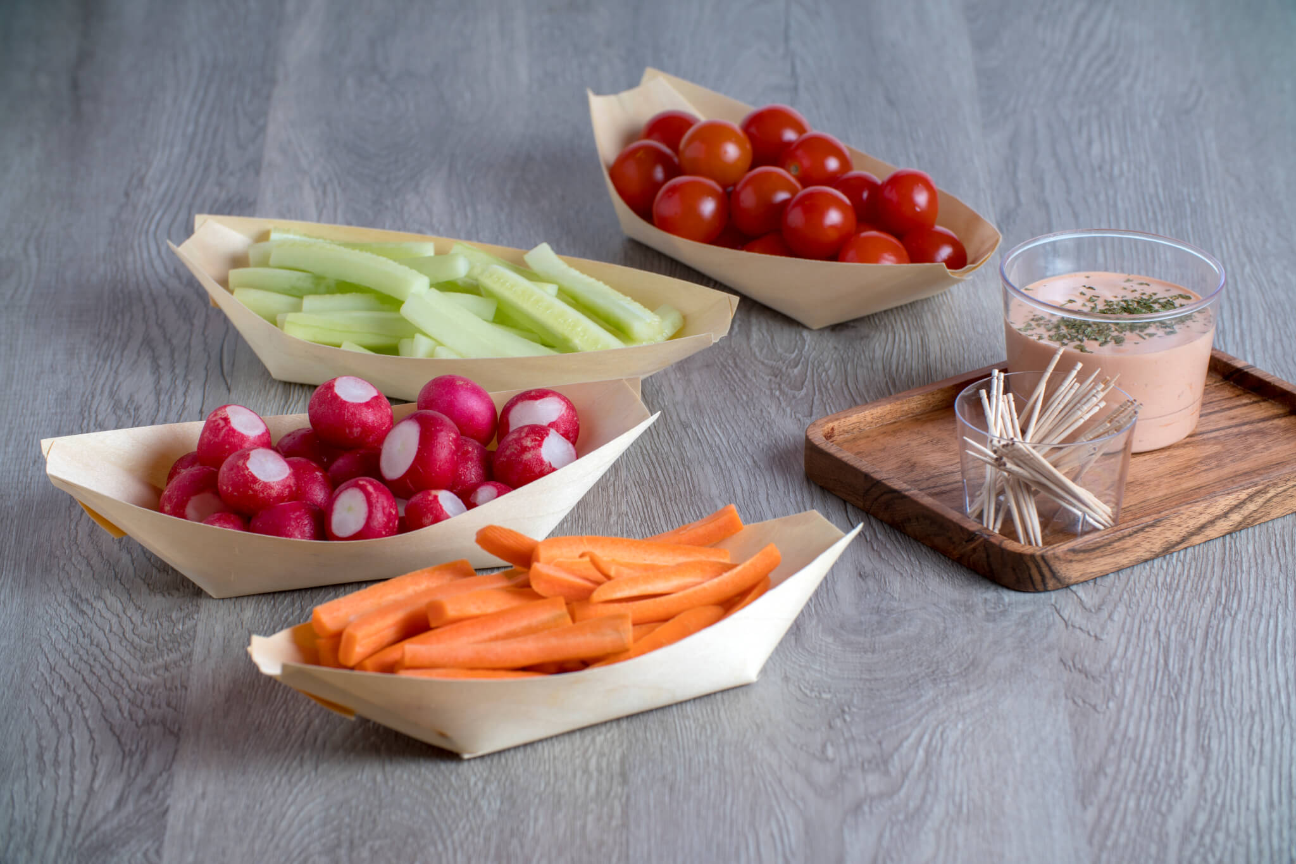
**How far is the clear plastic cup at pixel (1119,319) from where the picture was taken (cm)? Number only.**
61.4

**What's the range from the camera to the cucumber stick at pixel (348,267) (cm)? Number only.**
72.7

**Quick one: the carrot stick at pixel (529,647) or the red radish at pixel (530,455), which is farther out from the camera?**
red radish

